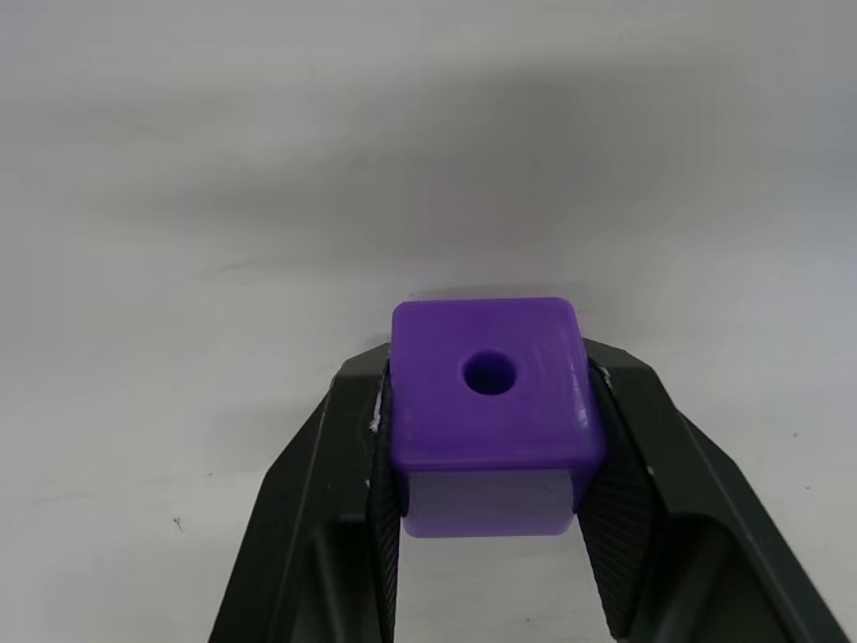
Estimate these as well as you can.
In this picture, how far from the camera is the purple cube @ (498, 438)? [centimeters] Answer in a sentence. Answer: The purple cube @ (498, 438) lies at roughly 7.1 cm from the camera.
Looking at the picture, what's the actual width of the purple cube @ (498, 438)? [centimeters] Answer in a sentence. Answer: The real width of the purple cube @ (498, 438) is roughly 2.8 cm.
